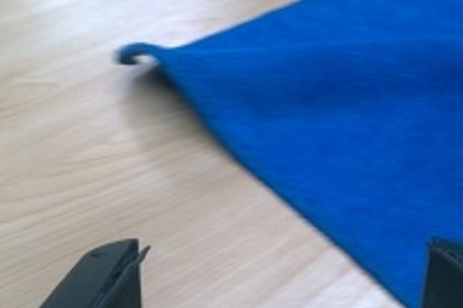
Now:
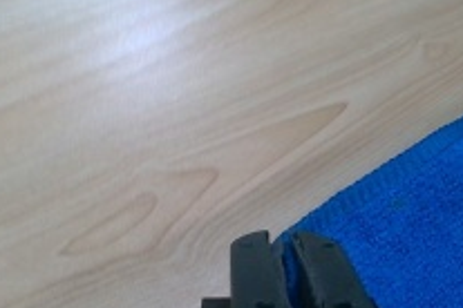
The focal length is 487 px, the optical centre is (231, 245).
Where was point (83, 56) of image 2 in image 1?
out of view
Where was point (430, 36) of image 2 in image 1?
out of view
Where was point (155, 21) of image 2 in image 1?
out of view
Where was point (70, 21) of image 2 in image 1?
out of view
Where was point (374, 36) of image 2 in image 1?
out of view
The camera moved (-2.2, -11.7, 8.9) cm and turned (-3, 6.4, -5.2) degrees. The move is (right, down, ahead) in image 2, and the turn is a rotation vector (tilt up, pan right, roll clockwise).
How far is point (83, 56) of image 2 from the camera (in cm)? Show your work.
Same point in image 1: out of view, so can't triangulate
Depth: about 19.4 cm
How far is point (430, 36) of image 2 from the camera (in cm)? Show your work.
Same point in image 1: out of view, so can't triangulate
Depth: about 24.9 cm
